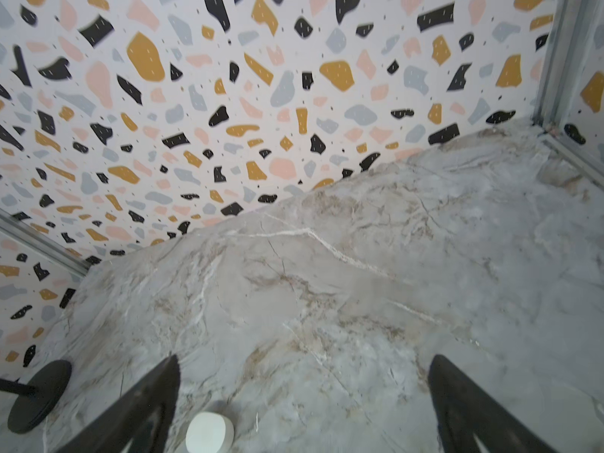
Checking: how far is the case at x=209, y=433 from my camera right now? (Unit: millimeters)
313 mm
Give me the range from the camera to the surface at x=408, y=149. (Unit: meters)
0.53 m
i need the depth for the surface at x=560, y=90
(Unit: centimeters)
42 cm
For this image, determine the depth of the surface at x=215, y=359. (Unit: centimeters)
40 cm
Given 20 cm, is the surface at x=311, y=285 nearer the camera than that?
no
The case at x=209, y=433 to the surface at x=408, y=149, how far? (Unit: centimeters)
55 cm
